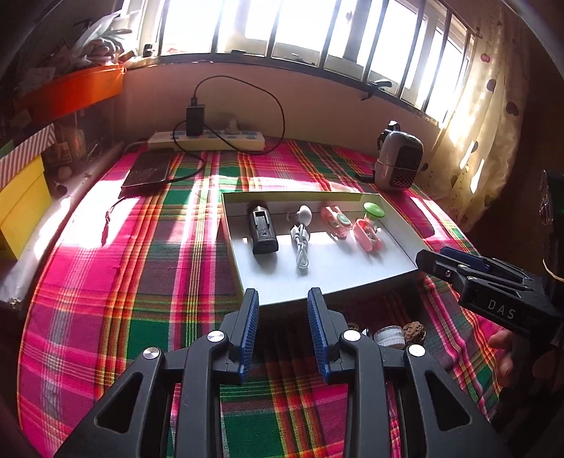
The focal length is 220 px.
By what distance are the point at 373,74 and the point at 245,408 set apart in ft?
2.622

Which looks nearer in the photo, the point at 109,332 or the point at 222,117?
the point at 109,332

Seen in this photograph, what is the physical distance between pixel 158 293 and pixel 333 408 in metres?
0.178

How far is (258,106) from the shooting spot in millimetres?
484

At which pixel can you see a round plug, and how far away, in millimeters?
[304,215], 260 millimeters

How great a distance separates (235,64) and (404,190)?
20.06 inches

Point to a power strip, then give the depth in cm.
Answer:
(206, 140), 40.0 cm

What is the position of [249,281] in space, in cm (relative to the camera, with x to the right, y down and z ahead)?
(-3.1, 4.0, 20.0)

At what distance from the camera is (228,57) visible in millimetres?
376

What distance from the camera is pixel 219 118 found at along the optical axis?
1.573 feet

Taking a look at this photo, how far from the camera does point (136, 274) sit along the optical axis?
0.178 metres

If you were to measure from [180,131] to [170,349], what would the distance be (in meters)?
0.455

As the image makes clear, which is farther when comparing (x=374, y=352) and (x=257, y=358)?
(x=257, y=358)

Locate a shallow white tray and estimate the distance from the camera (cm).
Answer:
(353, 278), 22.8 cm

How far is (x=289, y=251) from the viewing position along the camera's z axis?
0.240m

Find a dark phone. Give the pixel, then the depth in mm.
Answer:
(150, 171), 295 mm

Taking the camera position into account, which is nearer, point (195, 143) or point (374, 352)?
point (374, 352)

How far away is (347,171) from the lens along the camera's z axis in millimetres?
471

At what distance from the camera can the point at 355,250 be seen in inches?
10.35

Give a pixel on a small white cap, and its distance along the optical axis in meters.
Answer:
(388, 336), 0.157 meters

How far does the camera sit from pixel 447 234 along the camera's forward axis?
0.367 m

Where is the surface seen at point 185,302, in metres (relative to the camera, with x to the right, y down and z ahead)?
(-0.085, 0.055, 0.172)

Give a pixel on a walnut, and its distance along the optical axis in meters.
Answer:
[414,331], 0.160 meters
